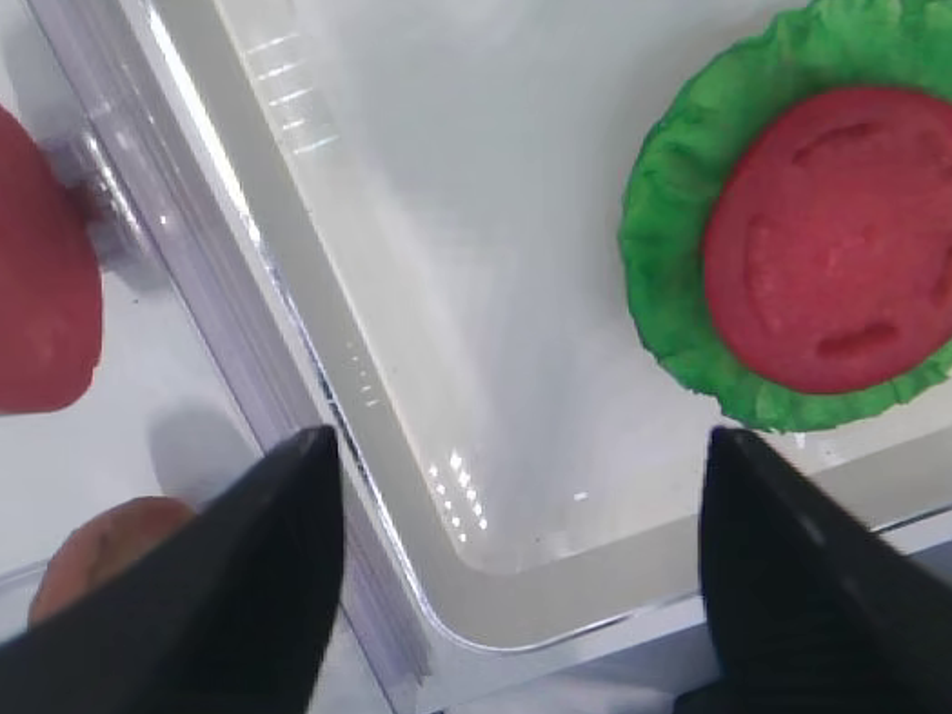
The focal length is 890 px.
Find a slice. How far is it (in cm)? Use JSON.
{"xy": [862, 224], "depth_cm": 23.2}
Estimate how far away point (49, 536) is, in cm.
27.3
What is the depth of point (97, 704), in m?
0.061
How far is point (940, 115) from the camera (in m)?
0.225
